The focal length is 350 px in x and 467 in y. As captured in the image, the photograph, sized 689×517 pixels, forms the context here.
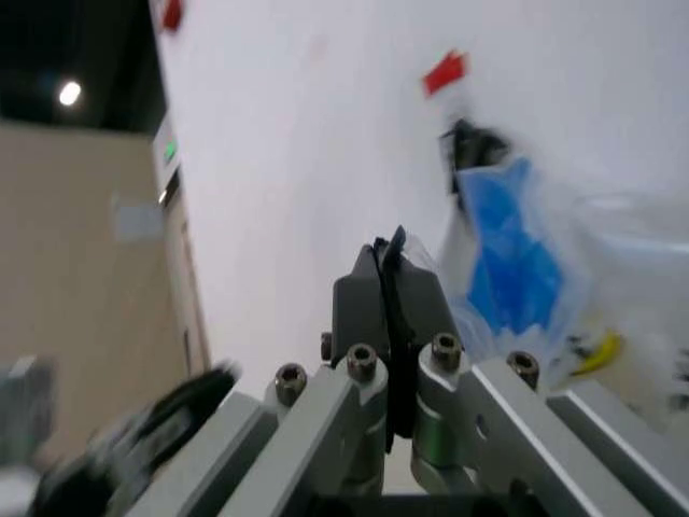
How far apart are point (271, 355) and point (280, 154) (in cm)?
32.5

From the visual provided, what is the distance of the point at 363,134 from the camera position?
55.8 cm

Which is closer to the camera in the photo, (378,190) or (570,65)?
(570,65)

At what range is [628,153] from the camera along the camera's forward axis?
33.2 cm

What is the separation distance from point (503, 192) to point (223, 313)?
0.736m

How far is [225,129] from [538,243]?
73.5cm

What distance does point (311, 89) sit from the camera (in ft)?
2.072

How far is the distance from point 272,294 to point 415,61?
450 millimetres

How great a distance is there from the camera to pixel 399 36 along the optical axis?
0.500m

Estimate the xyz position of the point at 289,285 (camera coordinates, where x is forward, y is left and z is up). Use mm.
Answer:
(711, 106, -36)

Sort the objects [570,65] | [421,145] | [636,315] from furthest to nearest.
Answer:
[421,145] > [570,65] > [636,315]

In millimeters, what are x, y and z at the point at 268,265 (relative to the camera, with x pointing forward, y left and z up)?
(756, 157, -5)

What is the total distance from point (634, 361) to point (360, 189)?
0.387 meters

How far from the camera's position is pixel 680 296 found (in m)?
0.257

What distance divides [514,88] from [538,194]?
97mm

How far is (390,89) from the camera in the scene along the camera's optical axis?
517 mm

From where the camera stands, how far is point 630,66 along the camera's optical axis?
32.8 centimetres

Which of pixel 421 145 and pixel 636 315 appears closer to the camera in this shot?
pixel 636 315

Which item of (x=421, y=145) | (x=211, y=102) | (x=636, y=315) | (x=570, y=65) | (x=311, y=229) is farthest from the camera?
(x=211, y=102)

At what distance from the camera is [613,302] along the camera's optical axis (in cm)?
28.5

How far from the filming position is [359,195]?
0.570m

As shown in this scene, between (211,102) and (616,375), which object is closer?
(616,375)

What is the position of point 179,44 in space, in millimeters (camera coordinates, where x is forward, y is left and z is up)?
(1027, 481, 485)
